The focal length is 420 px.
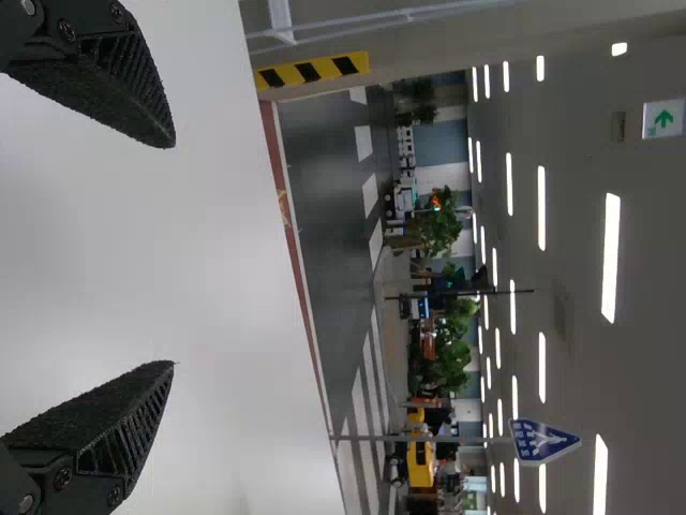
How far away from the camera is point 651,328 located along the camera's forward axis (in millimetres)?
3374

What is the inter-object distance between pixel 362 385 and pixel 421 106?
805.6 cm

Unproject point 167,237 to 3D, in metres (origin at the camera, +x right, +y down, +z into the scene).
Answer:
(-0.151, -0.014, 0.363)

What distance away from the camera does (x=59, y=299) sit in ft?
0.837

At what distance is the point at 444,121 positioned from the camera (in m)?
10.953

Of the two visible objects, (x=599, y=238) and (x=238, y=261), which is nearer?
(x=238, y=261)

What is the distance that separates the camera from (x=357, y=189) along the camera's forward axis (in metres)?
6.302

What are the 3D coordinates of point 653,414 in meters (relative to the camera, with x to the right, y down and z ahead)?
(2.565, 1.331, 3.436)

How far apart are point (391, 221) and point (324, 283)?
579.7 centimetres

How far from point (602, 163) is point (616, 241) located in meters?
0.809

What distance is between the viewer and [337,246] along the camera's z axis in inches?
184.50

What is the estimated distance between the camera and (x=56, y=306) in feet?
0.828

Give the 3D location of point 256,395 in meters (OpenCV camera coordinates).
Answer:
(-0.104, 0.173, 0.511)

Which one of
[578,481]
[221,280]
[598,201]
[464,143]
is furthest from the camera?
[464,143]

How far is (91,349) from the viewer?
0.900ft

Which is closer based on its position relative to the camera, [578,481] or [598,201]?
[598,201]

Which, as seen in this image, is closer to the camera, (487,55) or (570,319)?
(487,55)

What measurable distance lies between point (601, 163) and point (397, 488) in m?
6.281

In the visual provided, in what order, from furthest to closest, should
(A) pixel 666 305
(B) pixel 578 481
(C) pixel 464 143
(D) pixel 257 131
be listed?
(C) pixel 464 143, (B) pixel 578 481, (A) pixel 666 305, (D) pixel 257 131

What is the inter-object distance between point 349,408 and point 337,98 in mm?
3781

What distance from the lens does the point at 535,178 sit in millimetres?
6396

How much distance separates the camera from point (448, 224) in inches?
372.40

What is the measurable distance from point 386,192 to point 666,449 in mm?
7268
